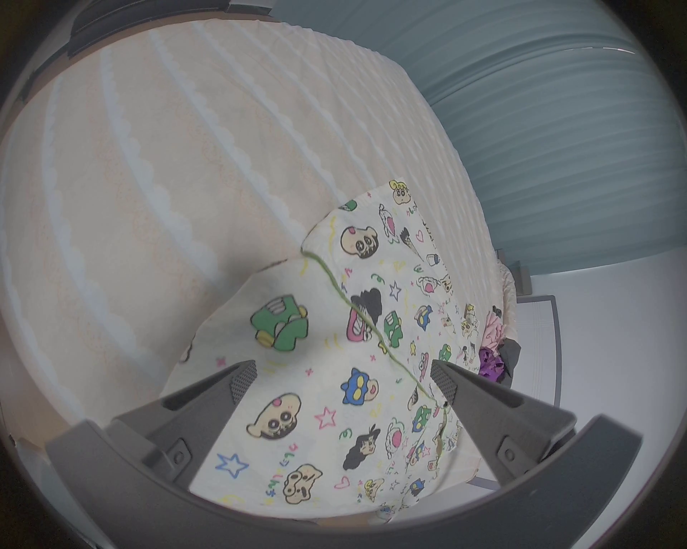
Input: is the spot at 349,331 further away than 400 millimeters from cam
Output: no
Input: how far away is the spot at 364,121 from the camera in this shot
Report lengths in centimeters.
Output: Roughly 27.3 centimeters from the viewpoint.
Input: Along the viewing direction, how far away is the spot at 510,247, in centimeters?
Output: Looks like 133.1 centimeters.
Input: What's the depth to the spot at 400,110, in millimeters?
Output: Estimated at 402 millimeters.
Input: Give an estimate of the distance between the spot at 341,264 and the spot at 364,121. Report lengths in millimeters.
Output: Around 286 millimeters, point to point.
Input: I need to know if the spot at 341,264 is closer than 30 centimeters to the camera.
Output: yes
